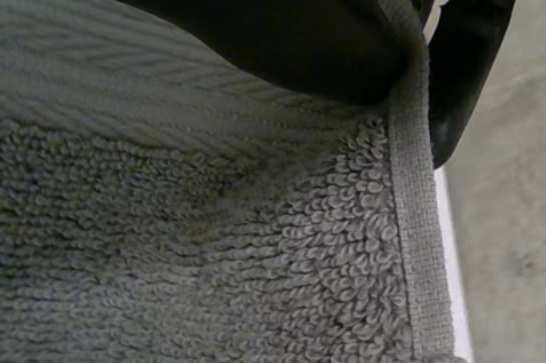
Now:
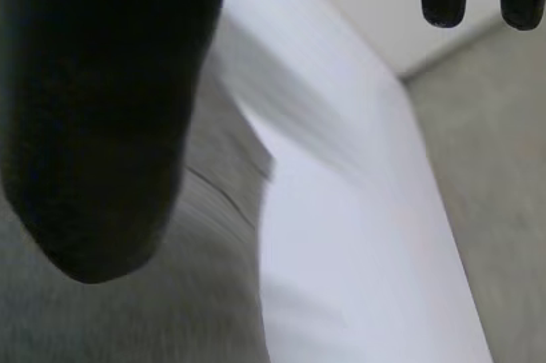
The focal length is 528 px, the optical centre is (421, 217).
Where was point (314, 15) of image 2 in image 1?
out of view
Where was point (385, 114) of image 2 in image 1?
out of view
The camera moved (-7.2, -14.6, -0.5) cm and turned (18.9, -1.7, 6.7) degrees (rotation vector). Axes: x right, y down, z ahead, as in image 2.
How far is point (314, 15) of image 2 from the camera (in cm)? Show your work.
Same point in image 1: out of view, so can't triangulate
Depth by eye ~ 69.3 cm
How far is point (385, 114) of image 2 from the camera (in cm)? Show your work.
Same point in image 1: out of view, so can't triangulate
Depth by eye ~ 75.1 cm
